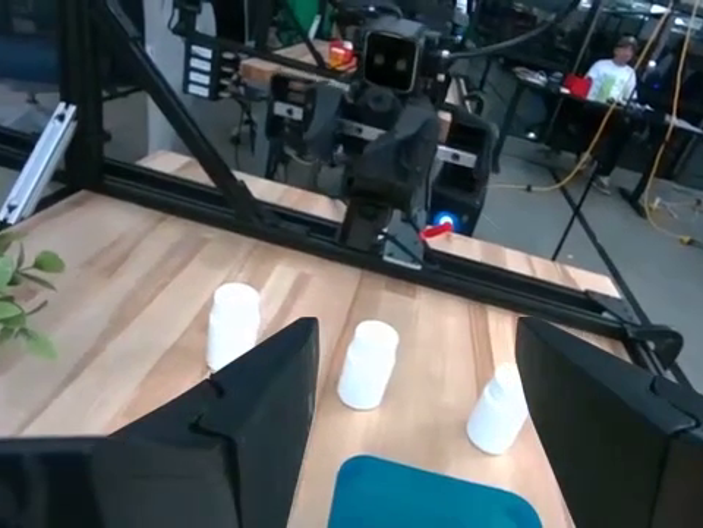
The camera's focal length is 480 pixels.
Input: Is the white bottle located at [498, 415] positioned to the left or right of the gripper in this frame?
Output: right
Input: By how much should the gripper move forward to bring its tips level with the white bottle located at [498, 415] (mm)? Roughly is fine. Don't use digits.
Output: two hundred twenty-one millimetres
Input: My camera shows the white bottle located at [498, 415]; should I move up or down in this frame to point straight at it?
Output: down
